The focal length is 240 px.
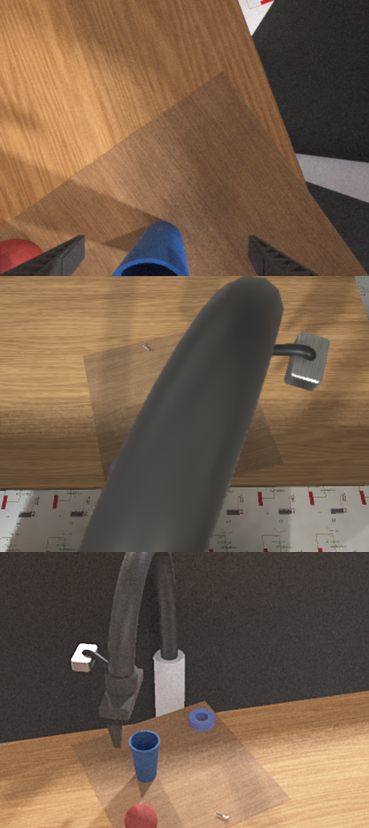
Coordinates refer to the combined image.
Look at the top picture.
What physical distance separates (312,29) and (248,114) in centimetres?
56.9

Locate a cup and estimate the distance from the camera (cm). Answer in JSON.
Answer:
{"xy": [156, 251], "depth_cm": 18.4}

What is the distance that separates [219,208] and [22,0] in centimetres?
33.2

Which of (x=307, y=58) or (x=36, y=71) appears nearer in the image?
(x=36, y=71)

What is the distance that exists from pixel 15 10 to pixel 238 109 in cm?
28.2

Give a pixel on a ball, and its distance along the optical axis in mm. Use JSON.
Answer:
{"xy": [16, 253], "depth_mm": 231}

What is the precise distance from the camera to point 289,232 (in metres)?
0.275

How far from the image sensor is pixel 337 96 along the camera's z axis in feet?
2.219

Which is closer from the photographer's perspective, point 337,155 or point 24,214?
point 24,214

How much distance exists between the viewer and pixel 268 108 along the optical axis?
27.6 centimetres

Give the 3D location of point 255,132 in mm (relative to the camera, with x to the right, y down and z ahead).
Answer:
(81, -6, 276)

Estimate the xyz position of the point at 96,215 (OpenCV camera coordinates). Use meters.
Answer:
(-0.101, 0.090, 0.276)

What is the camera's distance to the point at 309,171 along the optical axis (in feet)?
2.422

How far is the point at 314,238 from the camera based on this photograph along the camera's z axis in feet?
0.901

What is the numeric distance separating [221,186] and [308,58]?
65.3 cm

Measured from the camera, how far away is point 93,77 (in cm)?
27.7

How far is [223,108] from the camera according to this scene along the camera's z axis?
0.276 metres

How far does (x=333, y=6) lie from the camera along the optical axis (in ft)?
1.891
